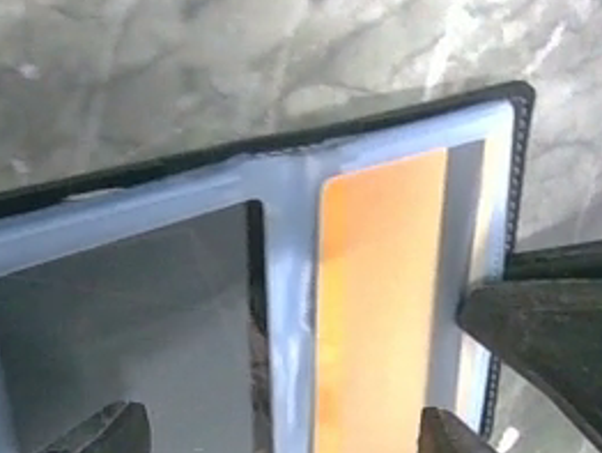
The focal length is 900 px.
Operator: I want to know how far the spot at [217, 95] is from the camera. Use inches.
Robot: Maybe 6.5 inches.
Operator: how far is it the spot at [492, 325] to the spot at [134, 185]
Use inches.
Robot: It's about 3.7 inches.
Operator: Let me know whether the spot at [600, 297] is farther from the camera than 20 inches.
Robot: nope
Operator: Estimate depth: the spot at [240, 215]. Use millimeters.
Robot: Its depth is about 168 millimeters.
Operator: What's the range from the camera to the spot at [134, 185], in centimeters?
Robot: The camera is 15.9 centimeters from the spot at [134, 185].
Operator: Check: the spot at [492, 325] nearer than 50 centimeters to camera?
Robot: yep
